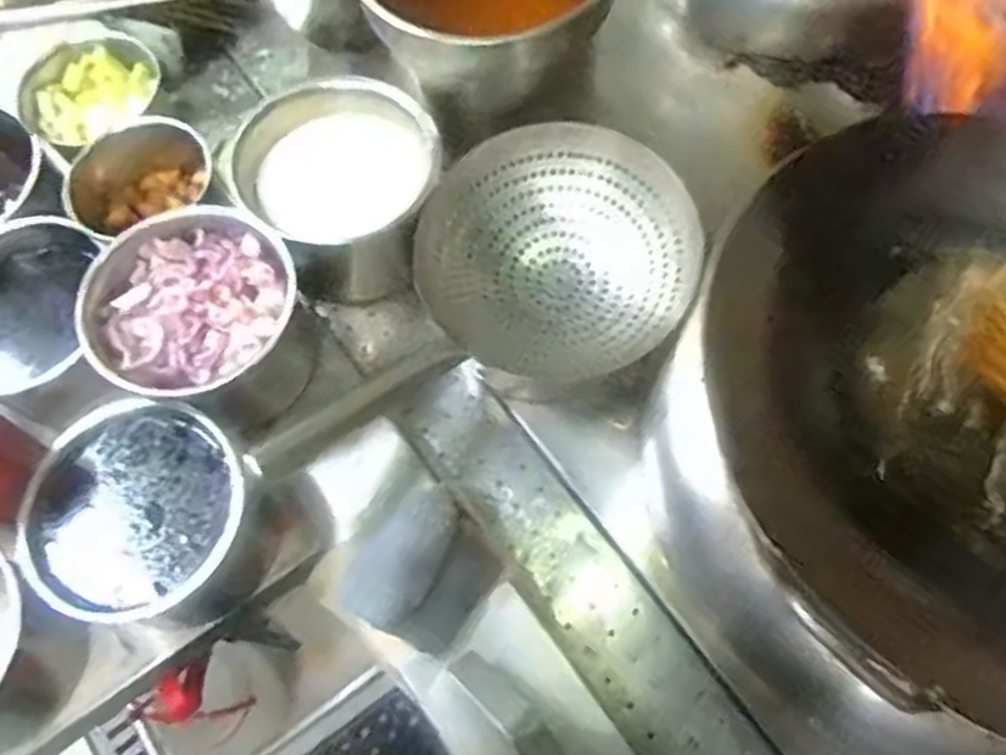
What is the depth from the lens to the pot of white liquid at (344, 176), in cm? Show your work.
Edges: (331, 76), (331, 302)
Physical size across the view ~ 21.1 cm
Apparent size = 302 - 76 = 226 px
Focal length ~ 850 px
Distance from the camera = focal length * physical size / apparent size = 850 * 21.1 / 226 = 79.4 cm
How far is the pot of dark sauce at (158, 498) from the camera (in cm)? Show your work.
Edges: (18, 517), (262, 517)
Physical size across the view ~ 18.6 cm
Apparent size = 262 - 18 = 244 px
Distance from the camera = focal length * physical size / apparent size = 850 * 18.6 / 244 = 64.8 cm
